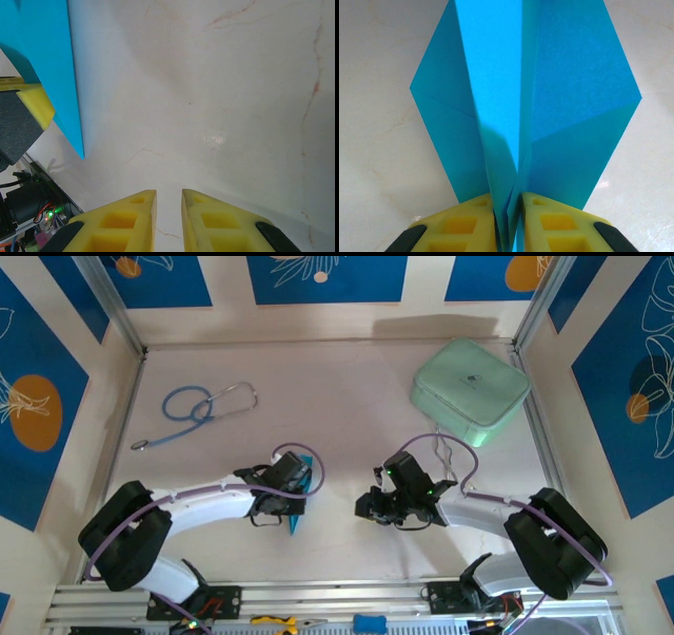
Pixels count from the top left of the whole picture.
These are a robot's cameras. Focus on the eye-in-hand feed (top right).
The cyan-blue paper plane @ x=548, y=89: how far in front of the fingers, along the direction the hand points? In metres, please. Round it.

0.02 m.

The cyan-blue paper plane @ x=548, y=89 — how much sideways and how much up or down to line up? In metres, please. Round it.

Right: 0.02 m; up: 0.05 m.

